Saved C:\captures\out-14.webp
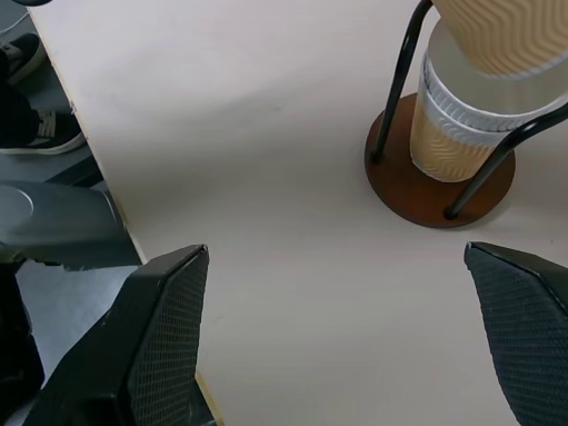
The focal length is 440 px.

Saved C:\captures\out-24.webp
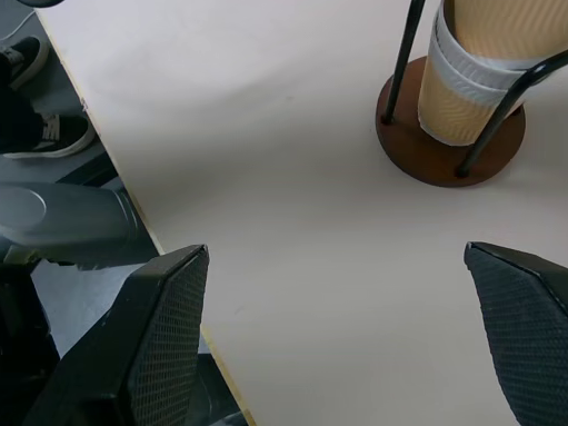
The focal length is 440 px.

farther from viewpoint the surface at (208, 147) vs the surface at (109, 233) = surface at (109, 233)
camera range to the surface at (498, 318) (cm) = 8.9
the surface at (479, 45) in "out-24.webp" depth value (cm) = 21.0
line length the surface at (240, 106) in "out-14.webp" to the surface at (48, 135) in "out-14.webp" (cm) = 103.2
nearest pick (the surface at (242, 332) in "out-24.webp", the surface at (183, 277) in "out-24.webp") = surface at (183, 277) in "out-24.webp"
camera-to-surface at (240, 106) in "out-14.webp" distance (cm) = 35.4
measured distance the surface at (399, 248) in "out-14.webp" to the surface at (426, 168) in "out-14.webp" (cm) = 5.9
